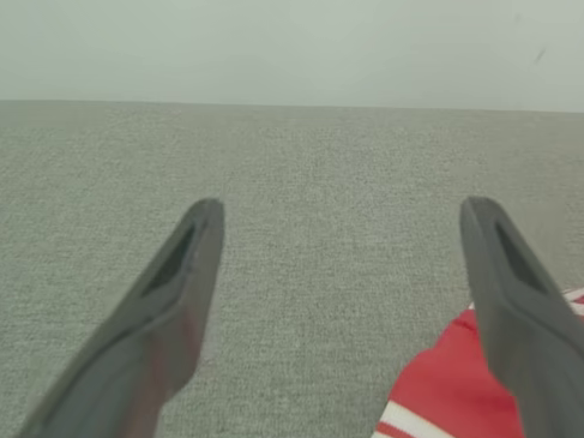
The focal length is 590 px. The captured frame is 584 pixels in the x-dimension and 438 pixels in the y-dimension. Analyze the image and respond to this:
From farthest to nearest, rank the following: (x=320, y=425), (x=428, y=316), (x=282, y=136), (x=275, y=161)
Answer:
(x=282, y=136)
(x=275, y=161)
(x=428, y=316)
(x=320, y=425)

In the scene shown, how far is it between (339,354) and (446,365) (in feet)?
0.144

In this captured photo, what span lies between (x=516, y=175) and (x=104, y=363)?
304 mm

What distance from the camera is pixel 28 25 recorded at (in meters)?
0.550

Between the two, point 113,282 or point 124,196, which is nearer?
point 113,282

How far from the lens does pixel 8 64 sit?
1.863ft

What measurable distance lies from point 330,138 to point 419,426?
0.226 m

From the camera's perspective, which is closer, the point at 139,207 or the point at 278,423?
the point at 278,423

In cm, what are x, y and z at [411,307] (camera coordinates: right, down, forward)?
(5.1, 3.8, 24.2)

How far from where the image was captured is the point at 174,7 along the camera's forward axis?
54.3 centimetres

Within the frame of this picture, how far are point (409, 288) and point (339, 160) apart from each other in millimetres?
117

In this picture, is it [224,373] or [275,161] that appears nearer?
[224,373]

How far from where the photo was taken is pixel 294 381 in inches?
8.46

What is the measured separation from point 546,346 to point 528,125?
367 millimetres

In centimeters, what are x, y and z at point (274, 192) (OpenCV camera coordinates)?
(-0.9, -1.4, 31.4)

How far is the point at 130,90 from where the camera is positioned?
58.4 centimetres

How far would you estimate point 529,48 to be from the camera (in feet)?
1.851

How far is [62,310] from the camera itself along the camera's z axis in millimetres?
245

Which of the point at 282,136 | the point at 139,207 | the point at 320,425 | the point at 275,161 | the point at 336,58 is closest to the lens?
the point at 320,425

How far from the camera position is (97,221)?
29.7cm

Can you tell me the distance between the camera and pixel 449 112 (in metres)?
0.431

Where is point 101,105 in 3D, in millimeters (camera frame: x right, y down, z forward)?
(-142, -85, 439)
